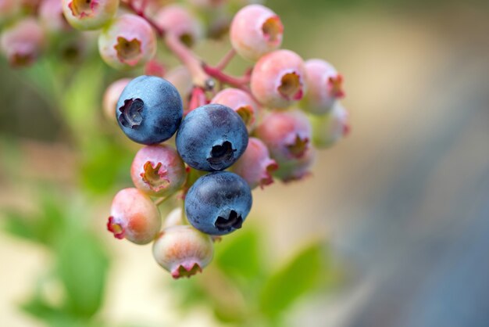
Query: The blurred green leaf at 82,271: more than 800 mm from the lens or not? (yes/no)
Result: no
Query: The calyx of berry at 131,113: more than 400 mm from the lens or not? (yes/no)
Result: no
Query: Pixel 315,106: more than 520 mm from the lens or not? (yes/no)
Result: no
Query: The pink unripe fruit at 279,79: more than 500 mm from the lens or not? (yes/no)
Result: no
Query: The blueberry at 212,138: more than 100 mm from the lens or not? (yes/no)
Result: yes
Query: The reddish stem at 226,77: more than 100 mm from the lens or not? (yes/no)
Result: yes
